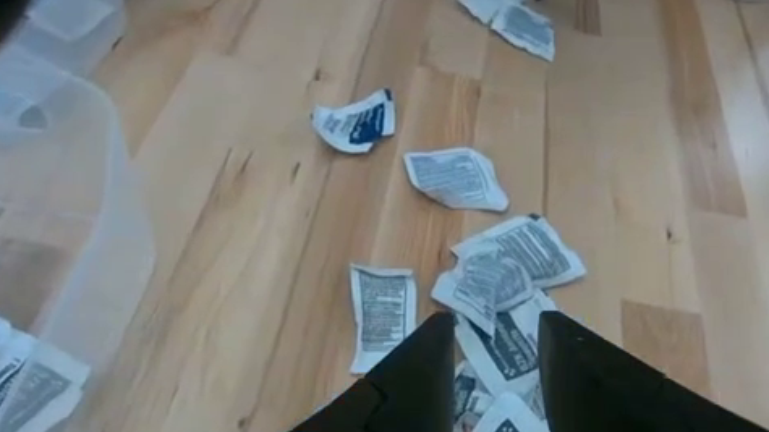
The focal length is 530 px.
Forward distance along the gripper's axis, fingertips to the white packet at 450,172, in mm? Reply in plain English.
Along the tool axis, the white packet at 450,172 sits beyond the tool tip by 191 mm.
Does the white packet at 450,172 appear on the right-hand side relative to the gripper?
No
